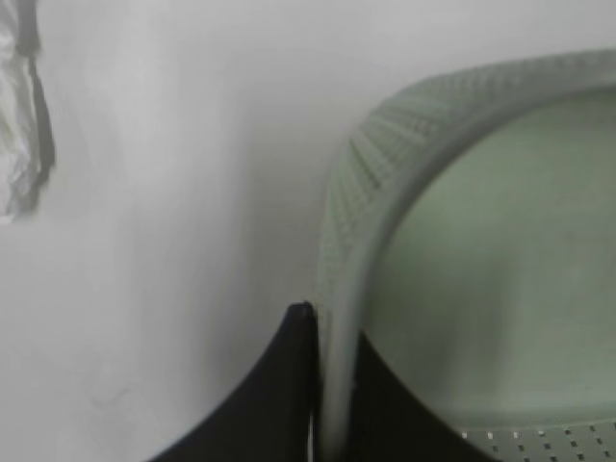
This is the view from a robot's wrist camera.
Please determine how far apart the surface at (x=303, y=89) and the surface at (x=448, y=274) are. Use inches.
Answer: 3.7 in.
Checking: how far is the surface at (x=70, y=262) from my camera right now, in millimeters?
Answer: 202 mm.
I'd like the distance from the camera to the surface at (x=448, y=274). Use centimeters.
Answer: 17.1 cm.
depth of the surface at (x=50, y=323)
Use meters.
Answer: 0.208 m.
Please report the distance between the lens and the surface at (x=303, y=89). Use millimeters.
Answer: 194 mm.
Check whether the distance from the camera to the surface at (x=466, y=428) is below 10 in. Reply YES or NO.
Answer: YES.
